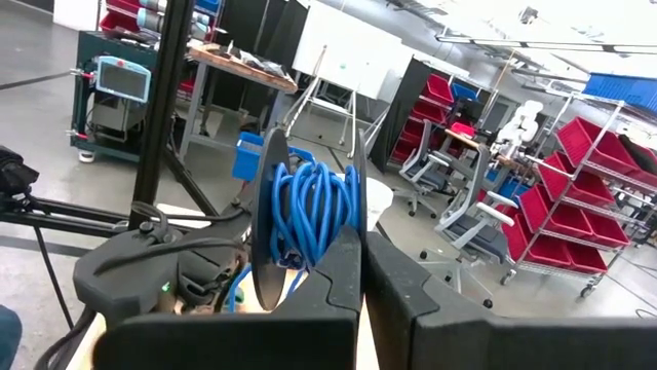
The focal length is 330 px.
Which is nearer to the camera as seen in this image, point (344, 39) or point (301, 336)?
point (301, 336)

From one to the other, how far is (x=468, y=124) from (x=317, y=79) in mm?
2229

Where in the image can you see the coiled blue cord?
(310,210)

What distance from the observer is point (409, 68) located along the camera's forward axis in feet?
15.46

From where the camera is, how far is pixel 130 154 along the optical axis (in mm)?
2395

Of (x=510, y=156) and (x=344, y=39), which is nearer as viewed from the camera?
(x=510, y=156)

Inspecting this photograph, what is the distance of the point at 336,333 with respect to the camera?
0.04 m

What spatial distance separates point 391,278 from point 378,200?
1993 mm

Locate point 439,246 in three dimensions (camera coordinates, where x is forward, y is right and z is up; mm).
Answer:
(3276, 1085, -586)

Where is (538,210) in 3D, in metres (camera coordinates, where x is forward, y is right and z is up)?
(2.930, 1.851, -0.208)

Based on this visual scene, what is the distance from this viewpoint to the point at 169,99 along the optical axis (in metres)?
0.61

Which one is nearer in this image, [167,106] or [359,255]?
[359,255]

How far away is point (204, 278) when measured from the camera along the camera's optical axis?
1.064 feet

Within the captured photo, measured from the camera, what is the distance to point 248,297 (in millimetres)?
695

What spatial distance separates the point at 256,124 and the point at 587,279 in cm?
361.3

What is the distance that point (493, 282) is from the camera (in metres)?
2.94

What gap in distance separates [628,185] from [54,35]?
7662 mm

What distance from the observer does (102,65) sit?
2023mm
